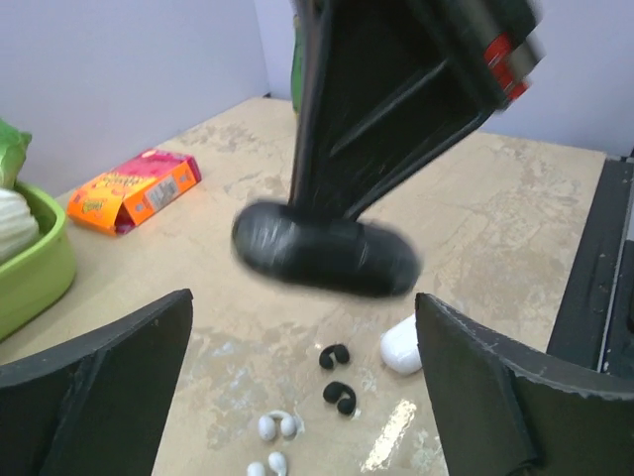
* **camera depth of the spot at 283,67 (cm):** 87.6
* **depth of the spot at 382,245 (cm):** 13.2
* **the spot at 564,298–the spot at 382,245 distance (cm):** 31.2
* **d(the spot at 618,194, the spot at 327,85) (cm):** 50.8
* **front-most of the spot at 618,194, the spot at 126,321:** spot at 126,321
